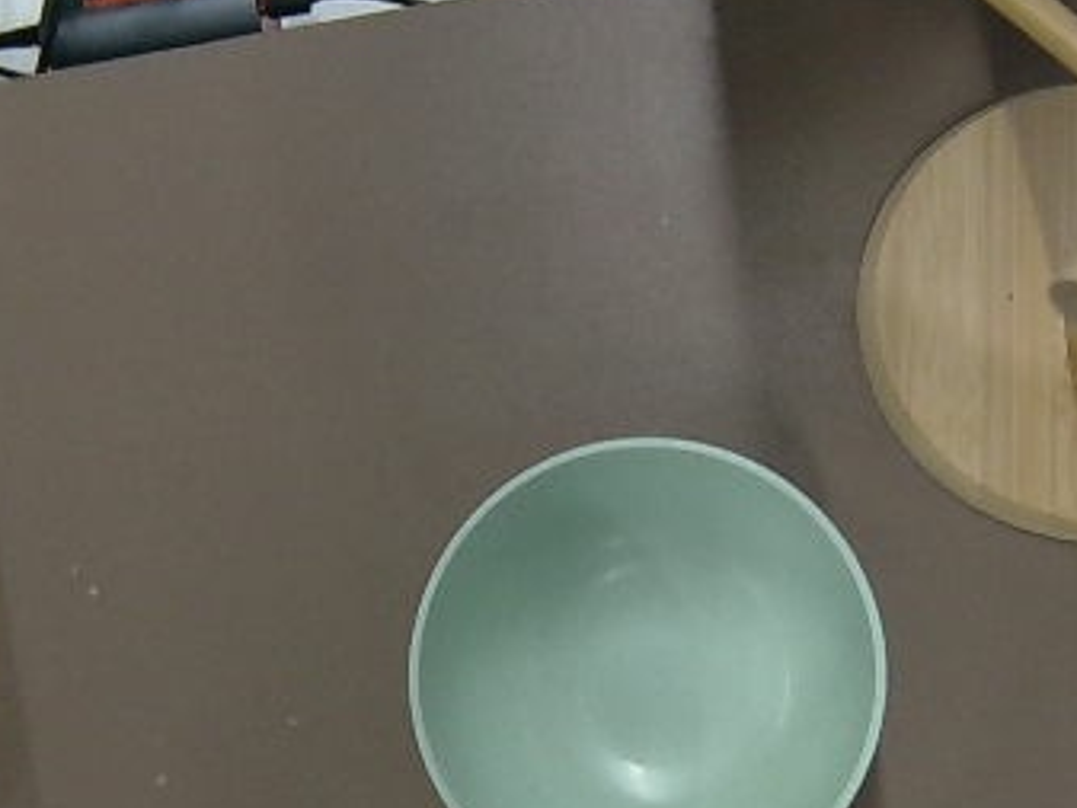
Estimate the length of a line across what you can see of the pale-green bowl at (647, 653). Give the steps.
True span: about 13.3 cm
Edges: (410, 677), (883, 677)
Apparent span = 883 - 410 = 473 px
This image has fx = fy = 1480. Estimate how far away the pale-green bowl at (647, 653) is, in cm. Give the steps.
Distance = focal length * true span / apparent span = 1480 * 13.3 / 473 = 41.6 cm
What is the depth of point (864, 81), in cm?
49.5
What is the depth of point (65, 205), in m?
0.518
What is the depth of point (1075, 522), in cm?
45.3
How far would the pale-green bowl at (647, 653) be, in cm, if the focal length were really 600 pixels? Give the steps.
Distance = focal length * true span / apparent span = 600 * 13.3 / 473 = 16.9 cm
